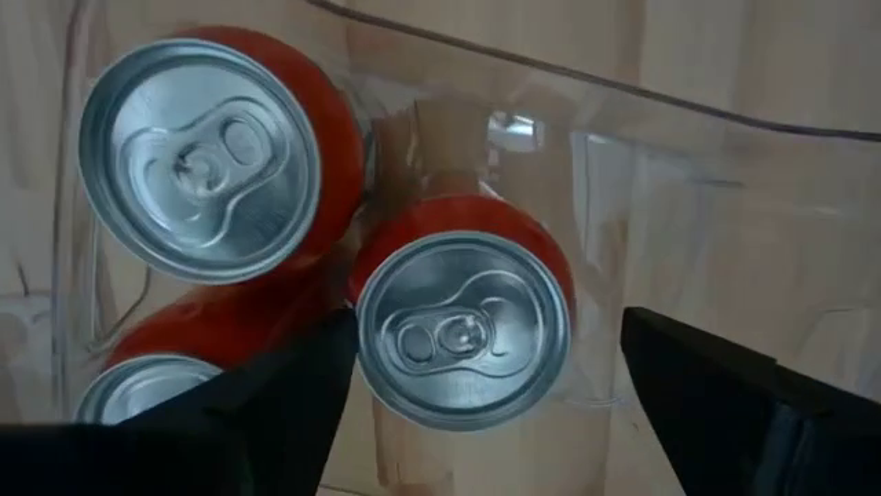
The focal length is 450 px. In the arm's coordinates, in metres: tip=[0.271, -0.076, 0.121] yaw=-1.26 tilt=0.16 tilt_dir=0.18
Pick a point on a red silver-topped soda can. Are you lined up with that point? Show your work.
Red silver-topped soda can: at (467, 327)
Going straight down, the gripper lands at: (483, 326)
Error right in the picture ≈ -0.004 m
Error up in the picture ≈ -0.001 m
Picture right, in the arm's axes = (cos(yaw), sin(yaw)) = (cos(-1.26), sin(-1.26)) = (0.306, -0.952)
Picture up, in the arm's axes = (-sin(yaw), cos(yaw)) = (0.952, 0.306)
Move = error right * picture right + error up * picture up = -0.004 * (0.306, -0.952) + (-0.001) * (0.952, 0.306) = (-0.002, 0.004) m
Goal = tip + move = (0.271, -0.076) + (-0.002, 0.004) = (0.269, -0.072) m
Distance to move = sqrt((-0.002)^2 + 0.004^2) = 0.004 m
Lined up (within 0.02 m)? 0.004 < 0.02, so yes
